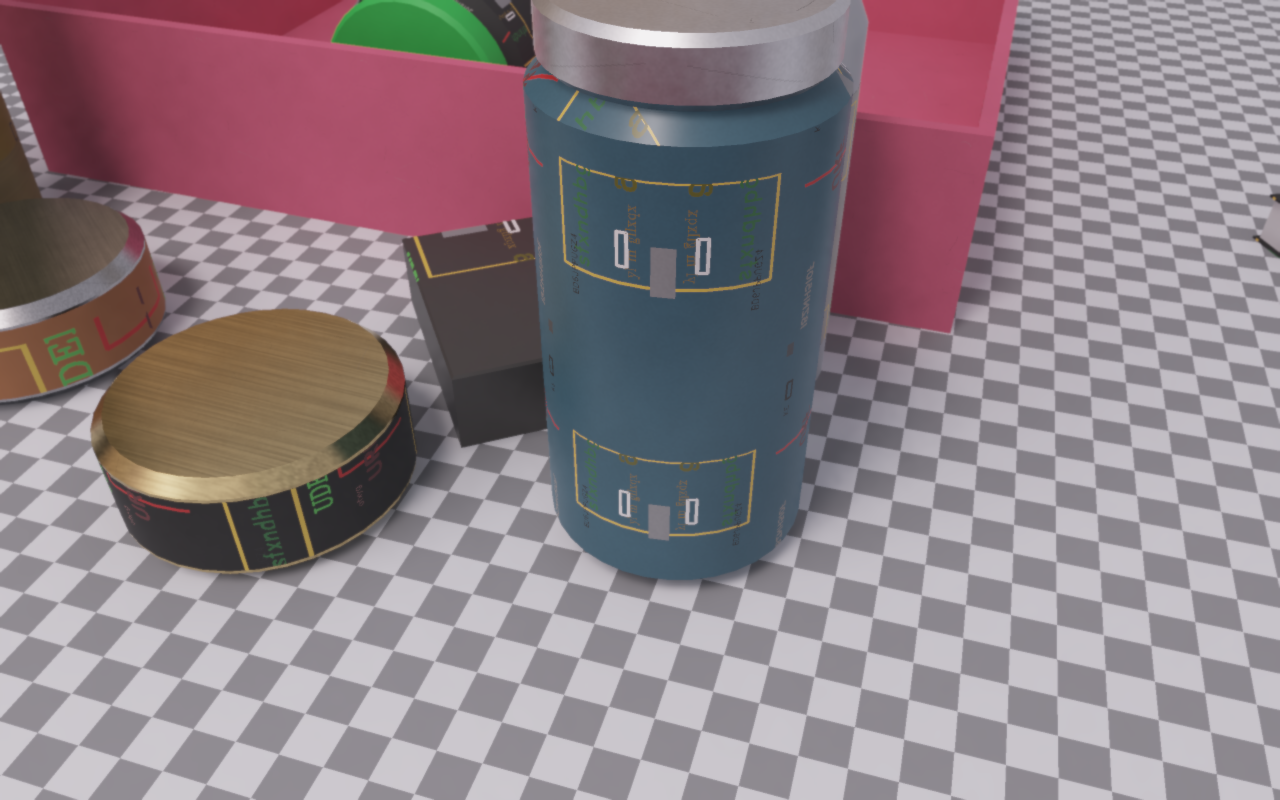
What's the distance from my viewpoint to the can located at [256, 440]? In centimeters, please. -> Approx. 27.6 cm
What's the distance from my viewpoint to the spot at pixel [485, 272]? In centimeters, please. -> Approx. 35.5 cm
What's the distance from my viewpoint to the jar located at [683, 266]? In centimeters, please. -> Approx. 21.7 cm
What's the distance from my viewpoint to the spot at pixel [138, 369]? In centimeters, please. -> Approx. 30.0 cm
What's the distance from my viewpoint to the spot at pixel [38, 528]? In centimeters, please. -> Approx. 29.9 cm
